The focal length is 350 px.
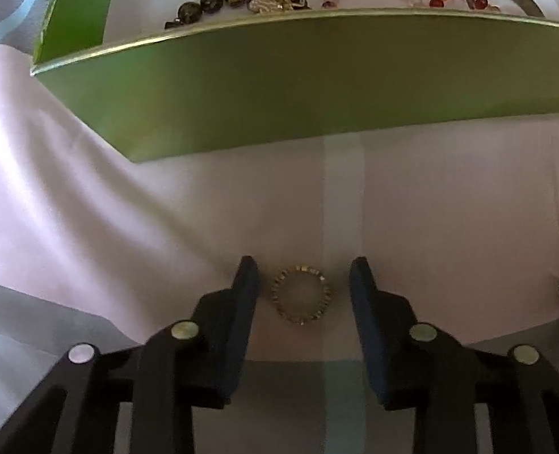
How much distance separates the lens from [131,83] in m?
0.081

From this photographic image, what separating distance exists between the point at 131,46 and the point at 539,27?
0.111 meters

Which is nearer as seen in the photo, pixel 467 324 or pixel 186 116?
pixel 186 116

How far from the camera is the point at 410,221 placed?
132 mm

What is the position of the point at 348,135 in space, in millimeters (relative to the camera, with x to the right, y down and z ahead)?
(28, -37, 137)

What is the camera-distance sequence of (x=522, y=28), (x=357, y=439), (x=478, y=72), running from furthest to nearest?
1. (x=357, y=439)
2. (x=478, y=72)
3. (x=522, y=28)

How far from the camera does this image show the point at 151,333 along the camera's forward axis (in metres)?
0.127

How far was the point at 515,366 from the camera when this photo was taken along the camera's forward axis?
0.208ft

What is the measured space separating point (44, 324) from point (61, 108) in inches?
4.03

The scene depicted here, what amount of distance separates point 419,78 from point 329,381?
11.3 centimetres

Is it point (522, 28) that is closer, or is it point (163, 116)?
point (522, 28)

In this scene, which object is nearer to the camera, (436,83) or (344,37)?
(344,37)

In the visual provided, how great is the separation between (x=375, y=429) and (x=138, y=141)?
14.3 centimetres

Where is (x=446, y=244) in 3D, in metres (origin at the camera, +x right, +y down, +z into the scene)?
(0.067, 0.009, 0.130)

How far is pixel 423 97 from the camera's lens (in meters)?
0.112

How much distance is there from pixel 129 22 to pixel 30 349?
6.24 inches

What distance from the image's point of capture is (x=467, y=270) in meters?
0.129

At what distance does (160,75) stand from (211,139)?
0.151 feet

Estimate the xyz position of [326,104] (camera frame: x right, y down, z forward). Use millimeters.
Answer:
(16, -41, 110)

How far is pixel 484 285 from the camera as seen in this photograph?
0.128m

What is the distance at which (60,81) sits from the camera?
0.072m

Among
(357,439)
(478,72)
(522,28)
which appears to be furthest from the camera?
(357,439)

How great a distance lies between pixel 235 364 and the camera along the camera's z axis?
7.7 centimetres
